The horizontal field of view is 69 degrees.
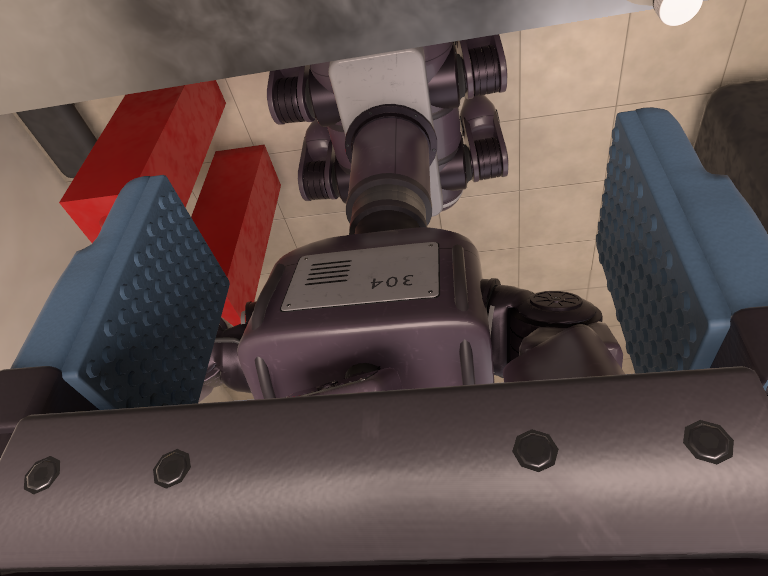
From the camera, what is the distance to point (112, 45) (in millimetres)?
727

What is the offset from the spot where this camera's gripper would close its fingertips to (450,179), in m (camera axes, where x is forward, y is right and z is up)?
(1.166, 0.153, 0.235)

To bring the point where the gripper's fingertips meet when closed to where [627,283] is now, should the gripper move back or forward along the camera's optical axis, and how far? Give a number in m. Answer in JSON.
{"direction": "back", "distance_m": 0.020}

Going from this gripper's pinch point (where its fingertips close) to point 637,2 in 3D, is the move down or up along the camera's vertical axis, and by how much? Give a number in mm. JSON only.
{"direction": "up", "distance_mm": 249}

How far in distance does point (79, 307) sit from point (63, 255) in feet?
7.265

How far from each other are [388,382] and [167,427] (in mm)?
509

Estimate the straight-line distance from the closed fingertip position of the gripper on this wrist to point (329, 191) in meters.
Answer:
1.246

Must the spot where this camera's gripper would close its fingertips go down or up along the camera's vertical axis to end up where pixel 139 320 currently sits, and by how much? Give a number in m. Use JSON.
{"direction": "down", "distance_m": 0.024}

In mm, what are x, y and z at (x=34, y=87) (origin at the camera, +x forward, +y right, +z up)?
(776, -488, 280)

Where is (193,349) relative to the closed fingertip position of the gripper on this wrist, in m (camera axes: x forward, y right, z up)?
(-0.004, -0.045, -0.032)

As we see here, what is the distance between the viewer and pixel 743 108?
1573 millimetres

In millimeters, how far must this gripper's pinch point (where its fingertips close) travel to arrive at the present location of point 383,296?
551

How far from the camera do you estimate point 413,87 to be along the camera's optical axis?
1087 millimetres

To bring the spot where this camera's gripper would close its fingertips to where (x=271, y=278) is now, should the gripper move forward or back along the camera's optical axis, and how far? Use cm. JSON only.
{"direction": "forward", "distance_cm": 61.9}

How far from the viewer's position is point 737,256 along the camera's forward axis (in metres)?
0.080

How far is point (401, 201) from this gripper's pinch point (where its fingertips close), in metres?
0.849

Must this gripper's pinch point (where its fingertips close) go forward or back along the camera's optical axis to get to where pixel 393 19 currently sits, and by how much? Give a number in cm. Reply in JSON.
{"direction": "forward", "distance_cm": 56.2}

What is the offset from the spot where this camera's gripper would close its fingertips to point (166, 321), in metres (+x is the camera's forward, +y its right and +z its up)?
(-0.013, -0.048, -0.025)

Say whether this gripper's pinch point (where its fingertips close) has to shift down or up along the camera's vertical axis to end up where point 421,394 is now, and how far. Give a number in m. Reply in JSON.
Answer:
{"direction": "down", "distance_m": 0.031}
